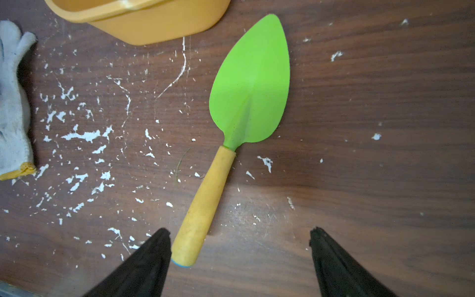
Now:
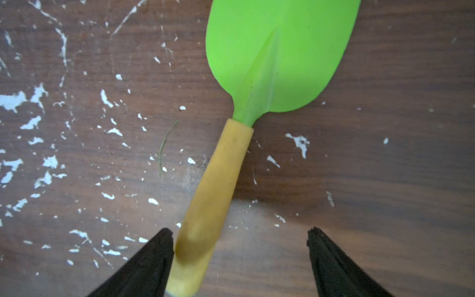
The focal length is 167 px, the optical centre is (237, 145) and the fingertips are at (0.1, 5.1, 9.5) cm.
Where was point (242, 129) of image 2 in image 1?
[228, 152]
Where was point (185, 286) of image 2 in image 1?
[184, 256]
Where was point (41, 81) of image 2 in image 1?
[111, 123]
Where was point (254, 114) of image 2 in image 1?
[236, 143]
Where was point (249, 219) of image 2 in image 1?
[234, 219]
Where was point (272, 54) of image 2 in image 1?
[247, 108]
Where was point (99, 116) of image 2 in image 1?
[142, 145]
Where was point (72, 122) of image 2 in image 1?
[124, 148]
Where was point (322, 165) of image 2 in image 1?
[282, 177]
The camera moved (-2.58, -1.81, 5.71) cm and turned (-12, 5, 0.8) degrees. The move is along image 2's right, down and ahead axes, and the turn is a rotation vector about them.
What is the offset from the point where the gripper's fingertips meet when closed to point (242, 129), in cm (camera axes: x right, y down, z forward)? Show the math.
Match in image 1: (228, 152)
Lens distortion: small
Corrected for the turn = (228, 152) rotated by (12, -5, -0.8) degrees = (213, 117)
Shift in x = 213 - 242 = -29 px
Pixels from centre = 213 - 237 = -24 px
Depth = (focal length * move right - pixels from centre * move ahead) / shift = (167 * (-2.58) - (-24) * 5.71) / (-29) = (-430.86 - (-137.04)) / (-29) = -293.82 / (-29) = 10.1 cm
Right of the camera = (x - centre x) * depth / focal length = (242 - 237) * 10.1 / 167 = 0.3 cm
Down from the camera = (y - centre y) * depth / focal length = (129 - 145) * 10.1 / 167 = -1.0 cm
Offset = (right, down, depth) - fingertips = (0.3, -1.0, 10.1) - (0.1, 5.1, 9.5) = (0.2, -6.1, 0.6) cm
Would the fingertips close on that exact spot? no
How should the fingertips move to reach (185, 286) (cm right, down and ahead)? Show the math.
Match in image 1: (184, 256)
Lens distortion: small
Corrected for the turn = (184, 256) rotated by (12, -5, -0.8) degrees = (175, 214)
Shift in y = 214 - 286 = -72 px
Pixels from centre = 214 - 145 = 69 px
Depth = (focal length * move down - pixels from centre * move ahead) / shift = (167 * (-1.81) - 69 * 5.71) / (-72) = (-302.27 - 393.99) / (-72) = -696.26 / (-72) = 9.7 cm
Right of the camera ≈ -3.0 cm
Down from the camera ≈ 7.6 cm
Offset = (right, down, depth) - fingertips = (-3.0, 7.6, 9.7) - (0.1, 5.1, 9.5) = (-3.1, 2.5, 0.2) cm
Would the fingertips close on that exact spot? no
